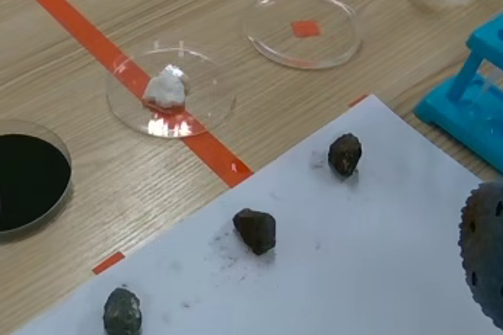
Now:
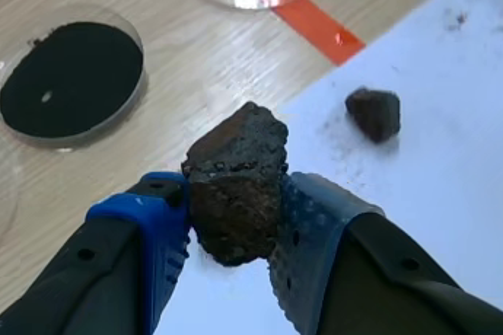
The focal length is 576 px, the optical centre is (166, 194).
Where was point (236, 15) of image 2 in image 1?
[152, 141]
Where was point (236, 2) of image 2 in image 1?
[152, 130]
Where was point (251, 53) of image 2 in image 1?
[162, 173]
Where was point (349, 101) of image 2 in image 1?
[236, 219]
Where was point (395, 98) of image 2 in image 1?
[272, 219]
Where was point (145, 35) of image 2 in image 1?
[73, 151]
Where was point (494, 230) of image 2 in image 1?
[349, 329]
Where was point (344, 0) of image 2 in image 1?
[239, 138]
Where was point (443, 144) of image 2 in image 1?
[311, 258]
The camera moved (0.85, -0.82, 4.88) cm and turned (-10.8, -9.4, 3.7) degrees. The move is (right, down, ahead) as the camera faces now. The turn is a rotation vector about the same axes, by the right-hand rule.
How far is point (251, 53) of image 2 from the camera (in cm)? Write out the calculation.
Match in image 1: (162, 173)
Lens distortion: small
Without the rotation = (162, 173) rotated by (10.8, 9.4, -3.7) degrees = (254, 58)
Disparity in y = 58 − 53 = 5 px, too small to triangulate
Estimated depth ≈ 30.9 cm
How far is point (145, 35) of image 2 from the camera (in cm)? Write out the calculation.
Match in image 1: (73, 151)
Lens distortion: small
Without the rotation = (73, 151) rotated by (10.8, 9.4, -3.7) degrees = (161, 43)
Disparity in x = 161 − 145 = 16 px
Pixels from centre = 161 − 166 = -5 px
Depth = (focal length × move right − pixels from centre × move ahead) / disparity = (576 × 0.85 − (-5) × 4.88) / 16 = (489.6 − (-24.4)) / 16 = 514 / 16 = 32.1 cm
